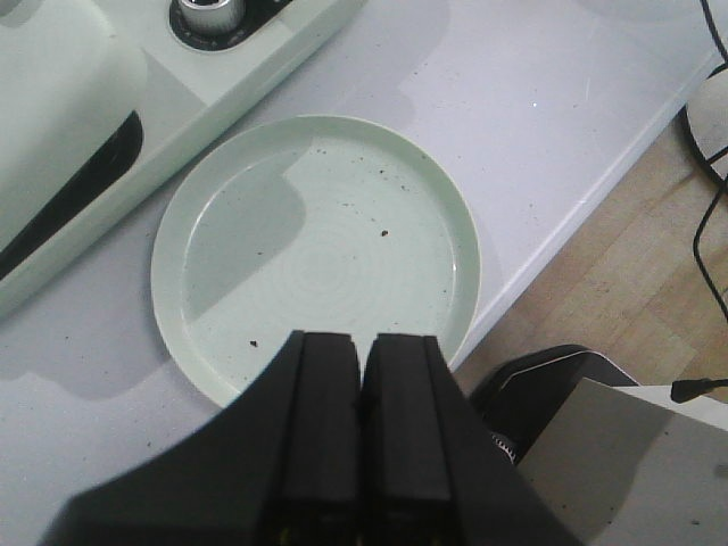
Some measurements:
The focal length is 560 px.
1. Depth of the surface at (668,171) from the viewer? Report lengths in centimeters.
It's about 122 cm away.
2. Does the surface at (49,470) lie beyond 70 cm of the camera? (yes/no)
No.
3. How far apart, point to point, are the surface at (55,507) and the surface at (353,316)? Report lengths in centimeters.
About 18 cm, straight-line.
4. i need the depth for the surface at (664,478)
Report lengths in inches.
I'd say 23 in.
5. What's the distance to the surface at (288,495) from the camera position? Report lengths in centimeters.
Its depth is about 7 cm.
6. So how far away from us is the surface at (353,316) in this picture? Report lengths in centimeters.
32 cm.
